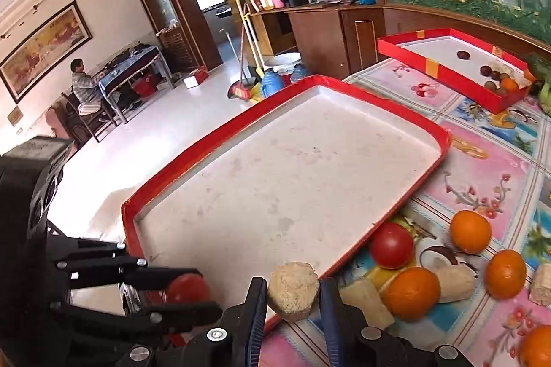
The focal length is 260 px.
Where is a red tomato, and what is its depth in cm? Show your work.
Position in the image: (390, 245)
Endpoints: (375, 262), (407, 230)
Size in the image = √((407 - 375)² + (262 - 230)²) = 45 px
Physical size ≈ 3.1 cm
Distance from the camera = focal length · physical size / size in the image = 260 · 3.1 / 45 = 17.9 cm
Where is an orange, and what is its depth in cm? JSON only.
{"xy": [414, 290], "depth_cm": 13.7}
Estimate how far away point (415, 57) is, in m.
0.327
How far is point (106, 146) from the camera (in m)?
2.545
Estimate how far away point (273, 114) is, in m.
0.310
